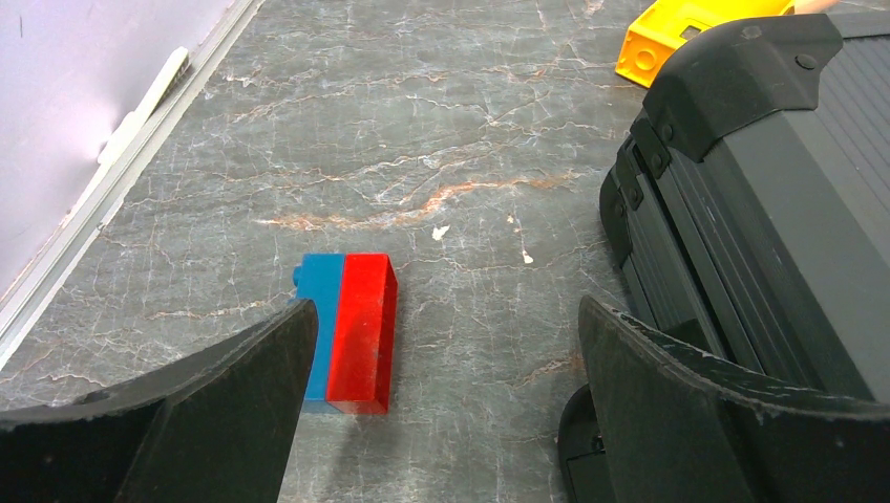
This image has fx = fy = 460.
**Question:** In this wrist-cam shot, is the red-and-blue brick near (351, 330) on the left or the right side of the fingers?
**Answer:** For the red-and-blue brick near (351, 330), it's left.

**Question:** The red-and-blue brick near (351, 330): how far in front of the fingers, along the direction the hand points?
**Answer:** It's 1.2 centimetres.

